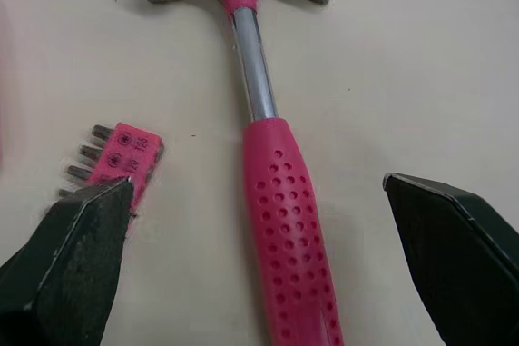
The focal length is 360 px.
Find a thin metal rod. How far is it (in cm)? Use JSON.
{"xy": [244, 22], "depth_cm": 13.2}
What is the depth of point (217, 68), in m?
0.14
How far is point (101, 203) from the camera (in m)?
0.08
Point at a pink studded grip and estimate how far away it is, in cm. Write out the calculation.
Location: (295, 271)
Edges: (259, 264), (324, 251)
Size in pixels = √((324 - 259)² + (264 - 251)²) = 66 px
Physical size ≈ 2.0 cm
Depth = focal length × physical size / size in pixels = 360 × 2.0 / 66 = 10.9 cm
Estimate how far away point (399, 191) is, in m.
0.09
